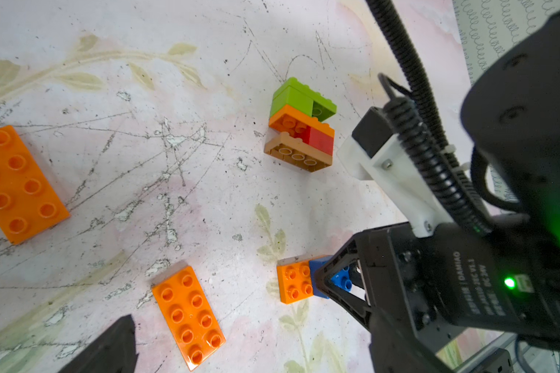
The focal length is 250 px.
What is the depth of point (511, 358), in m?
0.414
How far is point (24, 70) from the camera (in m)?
0.170
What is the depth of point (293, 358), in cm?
23.0
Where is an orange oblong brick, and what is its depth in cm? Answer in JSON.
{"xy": [180, 296], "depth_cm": 18.5}
